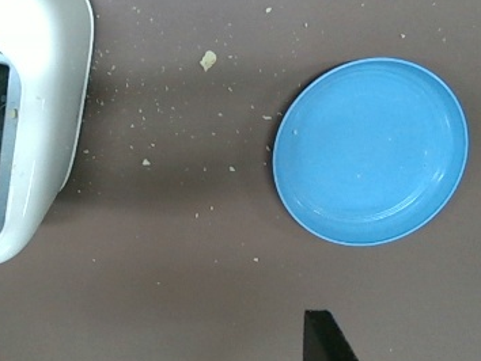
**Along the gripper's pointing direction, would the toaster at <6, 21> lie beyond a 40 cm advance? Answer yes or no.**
no

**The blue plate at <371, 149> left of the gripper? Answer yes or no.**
no

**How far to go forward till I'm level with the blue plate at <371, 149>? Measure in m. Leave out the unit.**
0.382

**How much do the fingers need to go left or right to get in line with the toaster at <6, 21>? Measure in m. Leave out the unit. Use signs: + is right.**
-0.106

